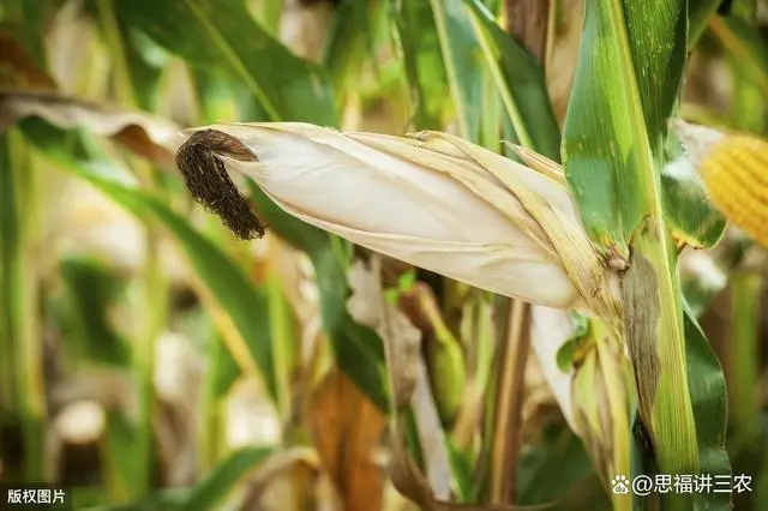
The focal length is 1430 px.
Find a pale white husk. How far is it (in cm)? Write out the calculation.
Location: (432, 209)
Opposite edges: (209, 126), (612, 277)
Apparent size = √((612 − 209)² + (277 − 126)²) = 430 px
True size ≈ 24.0 cm
Distance = focal length × true size / apparent size = 1430 × 24.0 / 430 = 79.8 cm
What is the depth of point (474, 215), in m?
0.793
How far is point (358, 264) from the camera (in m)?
0.930
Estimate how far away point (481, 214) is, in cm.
79.3
